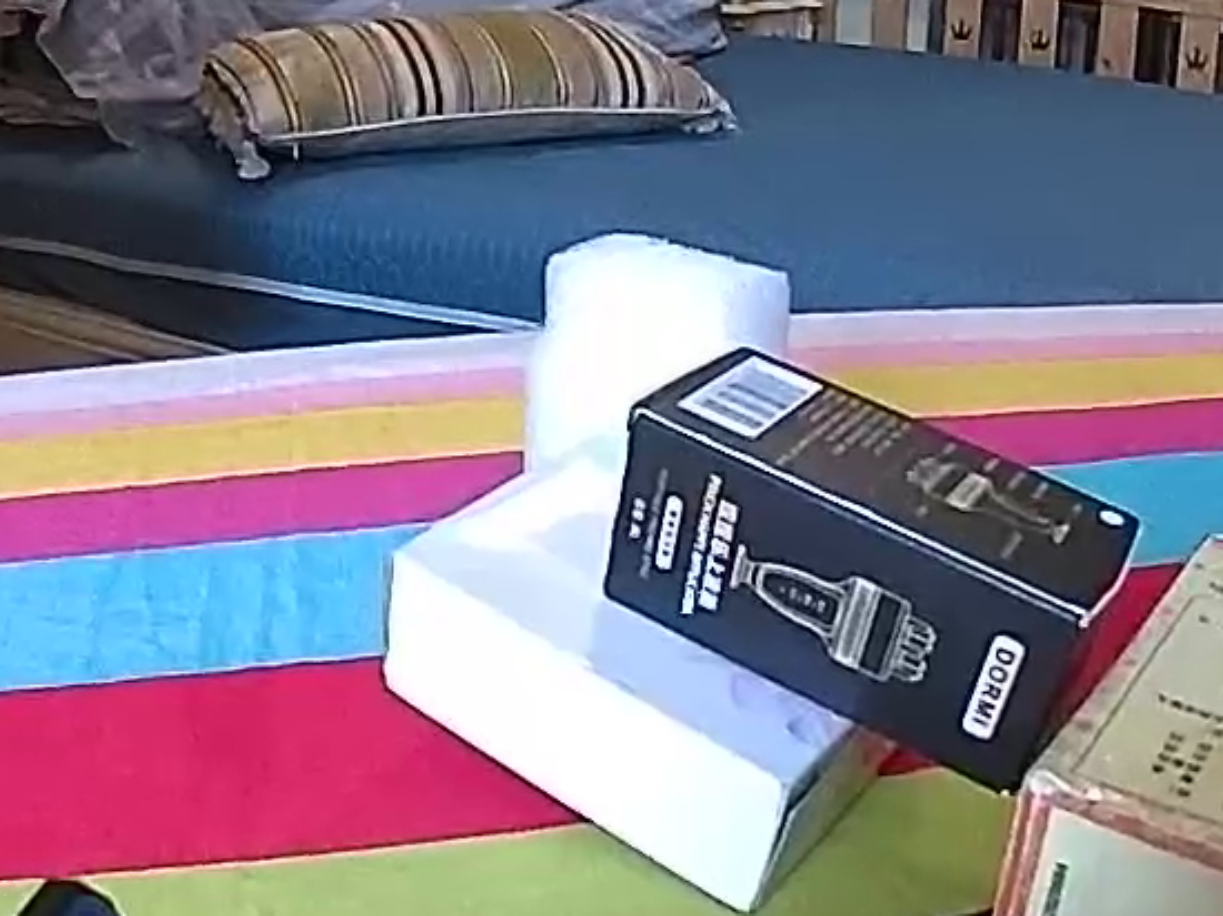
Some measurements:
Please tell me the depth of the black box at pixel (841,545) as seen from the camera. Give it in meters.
Looks like 0.221 m.
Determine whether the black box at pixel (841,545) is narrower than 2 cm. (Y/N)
N
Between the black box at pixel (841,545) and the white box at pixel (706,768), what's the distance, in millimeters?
They're about 44 mm apart.
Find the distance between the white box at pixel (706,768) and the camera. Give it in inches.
Close to 9.0 in.
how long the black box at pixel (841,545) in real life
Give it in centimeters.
That's around 8.2 cm.
